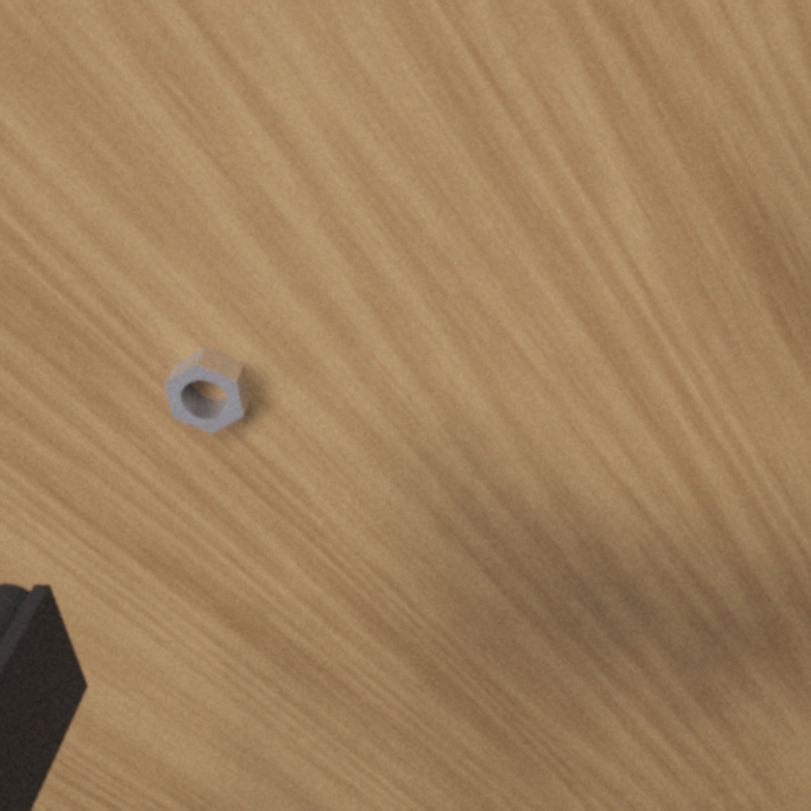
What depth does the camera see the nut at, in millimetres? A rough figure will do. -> 158 millimetres
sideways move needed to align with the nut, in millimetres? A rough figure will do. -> left 51 millimetres
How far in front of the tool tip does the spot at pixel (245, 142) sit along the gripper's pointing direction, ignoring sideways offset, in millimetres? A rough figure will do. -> 73 millimetres
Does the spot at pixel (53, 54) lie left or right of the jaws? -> left
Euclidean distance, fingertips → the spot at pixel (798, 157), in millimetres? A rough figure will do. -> 97 millimetres
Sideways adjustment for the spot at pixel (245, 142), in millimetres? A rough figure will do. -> left 36 millimetres
